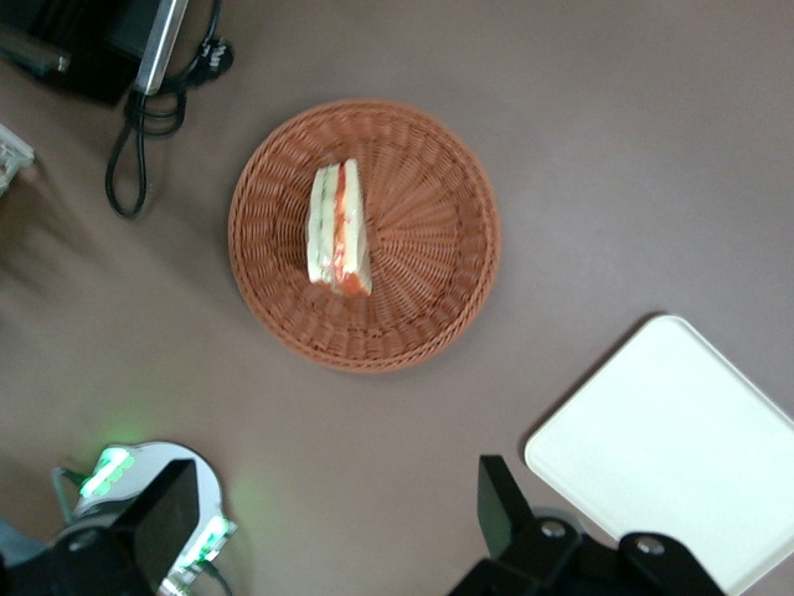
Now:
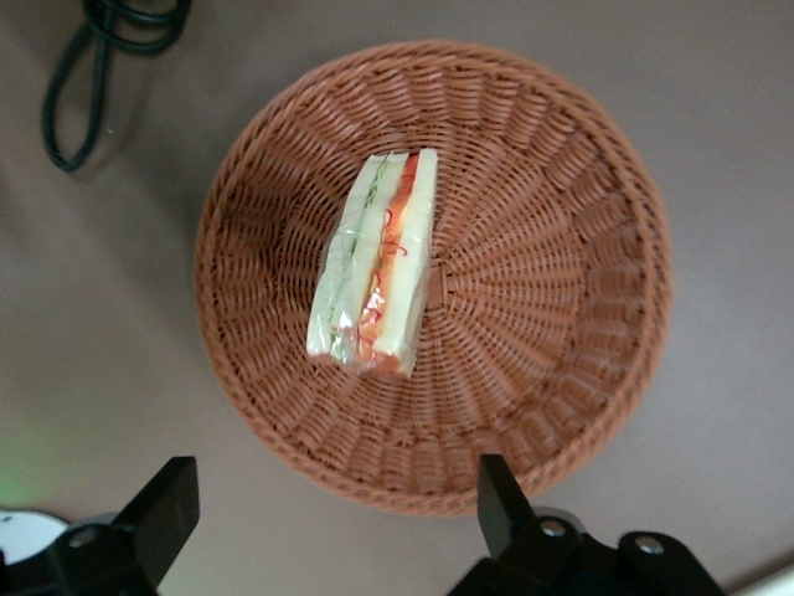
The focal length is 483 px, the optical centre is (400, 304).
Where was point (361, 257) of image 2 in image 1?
[326, 228]
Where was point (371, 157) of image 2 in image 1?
[318, 170]
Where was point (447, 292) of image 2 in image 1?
[380, 239]
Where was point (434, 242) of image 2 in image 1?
[366, 212]
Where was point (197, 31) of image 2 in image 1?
[193, 116]
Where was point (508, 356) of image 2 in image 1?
[423, 269]
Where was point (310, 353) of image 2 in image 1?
[312, 281]
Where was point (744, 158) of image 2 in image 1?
[529, 126]
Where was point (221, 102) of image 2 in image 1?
[218, 156]
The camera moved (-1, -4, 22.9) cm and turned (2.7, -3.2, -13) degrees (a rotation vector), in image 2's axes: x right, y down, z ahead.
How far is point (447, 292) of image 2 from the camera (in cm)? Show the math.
In image 1: (380, 239)
Lens distortion: small
With the camera's turn undone = (380, 239) rotated by (-2.7, 3.2, 13) degrees = (419, 262)
Shift in y = 262 − 292 = -30 px
Pixels from centre = 262 − 304 = -42 px
Depth = (focal length × move down − pixels from centre × move ahead) ÷ shift = (483 × (-4) − (-42) × 22.9) ÷ (-30) = (-1932 − (-961.8)) ÷ (-30) = -970.2 ÷ (-30) = 32.3 cm
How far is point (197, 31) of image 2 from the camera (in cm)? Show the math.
In image 1: (193, 116)
Lens distortion: small
With the camera's turn undone = (193, 116) rotated by (-2.7, 3.2, 13) degrees = (270, 108)
Shift in y = 108 − 31 = 77 px
Pixels from centre = 108 − 304 = -196 px
Depth = (focal length × move down − pixels from centre × move ahead) ÷ shift = (483 × (-4) − (-196) × 22.9) ÷ 77 = (-1932 − (-4488.4)) ÷ 77 = 2556.4 ÷ 77 = 33.2 cm
